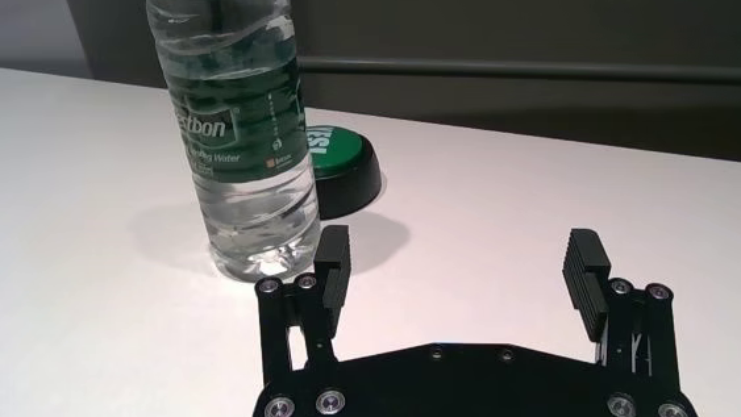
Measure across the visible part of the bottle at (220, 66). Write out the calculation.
Actual size ≈ 5.8 cm
Opposite edges: (164, 75), (296, 56)
Apparent size = √((296 - 164)² + (75 - 56)²) = 133 px
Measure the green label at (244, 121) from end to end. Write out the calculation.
Actual size ≈ 5.7 cm
Opposite edges: (180, 130), (303, 114)
Apparent size = √((303 - 180)² + (130 - 114)²) = 124 px
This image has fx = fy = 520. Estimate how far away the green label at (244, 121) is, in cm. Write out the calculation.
Distance = focal length × actual size / apparent size = 520 × 5.7 / 124 = 23.9 cm
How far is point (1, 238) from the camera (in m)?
0.319
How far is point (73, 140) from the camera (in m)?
0.439
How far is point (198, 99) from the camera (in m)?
0.225
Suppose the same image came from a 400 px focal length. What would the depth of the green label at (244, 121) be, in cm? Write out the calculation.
Distance = focal length × actual size / apparent size = 400 × 5.7 / 124 = 18.4 cm
